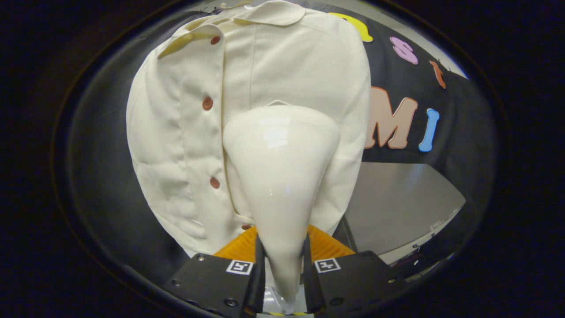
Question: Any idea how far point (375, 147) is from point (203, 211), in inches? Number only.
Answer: 25.8

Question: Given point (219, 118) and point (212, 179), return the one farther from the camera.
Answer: point (212, 179)

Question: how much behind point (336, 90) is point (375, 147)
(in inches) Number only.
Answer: 16.5

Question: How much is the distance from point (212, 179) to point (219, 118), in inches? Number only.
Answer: 3.3

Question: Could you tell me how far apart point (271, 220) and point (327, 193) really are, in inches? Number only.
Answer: 3.6

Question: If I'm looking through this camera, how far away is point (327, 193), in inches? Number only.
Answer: 6.6

